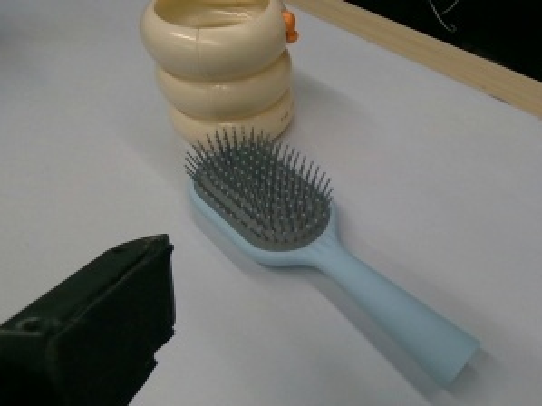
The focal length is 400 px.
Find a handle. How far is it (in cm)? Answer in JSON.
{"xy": [439, 345], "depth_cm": 19.6}
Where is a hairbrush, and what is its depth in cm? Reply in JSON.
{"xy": [260, 191], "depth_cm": 25.3}
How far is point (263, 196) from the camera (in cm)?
25.0
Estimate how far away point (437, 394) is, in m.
0.204
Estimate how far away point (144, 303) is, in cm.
7.2
